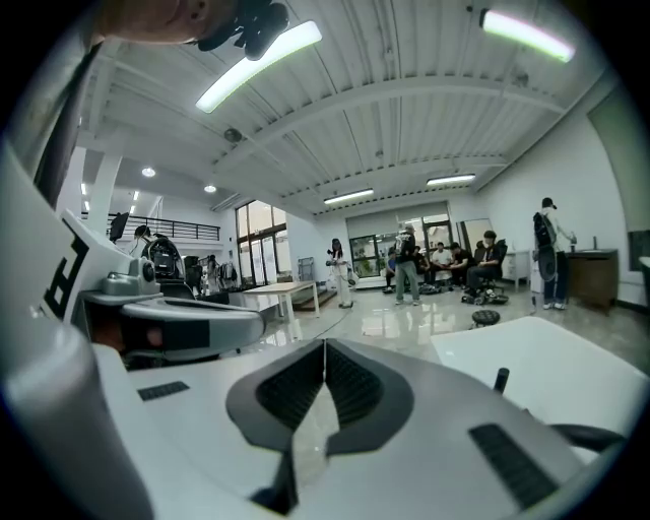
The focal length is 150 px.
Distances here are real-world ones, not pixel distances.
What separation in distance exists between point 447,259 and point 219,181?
5699mm

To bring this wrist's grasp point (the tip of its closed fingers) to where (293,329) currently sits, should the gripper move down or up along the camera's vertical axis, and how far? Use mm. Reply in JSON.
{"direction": "down", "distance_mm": 1103}

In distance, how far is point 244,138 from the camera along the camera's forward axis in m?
1.62

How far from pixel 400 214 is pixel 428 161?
215.5 cm

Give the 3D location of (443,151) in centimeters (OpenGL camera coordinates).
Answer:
(225.2, 212.7, -213.4)

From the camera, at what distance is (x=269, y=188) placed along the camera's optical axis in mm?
3113

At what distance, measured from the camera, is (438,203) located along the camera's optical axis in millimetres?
3998

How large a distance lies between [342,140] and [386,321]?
9.726ft

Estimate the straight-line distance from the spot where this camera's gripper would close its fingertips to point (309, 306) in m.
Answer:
3.50

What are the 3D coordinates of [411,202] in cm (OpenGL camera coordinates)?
(265.1, 185.2, -420.7)

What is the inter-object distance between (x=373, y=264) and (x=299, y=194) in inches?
124.94

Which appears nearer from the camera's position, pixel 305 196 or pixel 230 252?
pixel 305 196

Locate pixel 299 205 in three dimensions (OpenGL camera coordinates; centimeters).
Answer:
(-79.0, 167.6, -432.6)

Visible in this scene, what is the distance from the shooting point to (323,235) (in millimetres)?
5174

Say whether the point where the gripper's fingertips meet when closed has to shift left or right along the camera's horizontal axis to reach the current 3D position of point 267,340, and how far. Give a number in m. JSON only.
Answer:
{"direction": "left", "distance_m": 0.897}

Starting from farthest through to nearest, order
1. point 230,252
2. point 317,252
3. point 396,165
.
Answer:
point 230,252, point 317,252, point 396,165

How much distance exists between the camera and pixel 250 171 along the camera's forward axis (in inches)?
93.54

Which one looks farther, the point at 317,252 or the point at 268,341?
the point at 317,252

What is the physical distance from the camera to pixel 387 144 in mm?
2118

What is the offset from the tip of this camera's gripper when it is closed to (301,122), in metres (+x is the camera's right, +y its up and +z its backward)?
(-0.278, 1.668, -1.287)

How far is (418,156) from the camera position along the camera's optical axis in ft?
7.88

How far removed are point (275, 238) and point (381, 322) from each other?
15.013ft

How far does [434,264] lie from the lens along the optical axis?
3.85 m

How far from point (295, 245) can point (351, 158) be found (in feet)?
11.62

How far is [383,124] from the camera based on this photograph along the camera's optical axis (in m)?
1.67

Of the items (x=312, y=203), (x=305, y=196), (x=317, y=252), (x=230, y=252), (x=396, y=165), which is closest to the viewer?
(x=396, y=165)

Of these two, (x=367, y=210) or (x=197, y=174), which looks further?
(x=367, y=210)
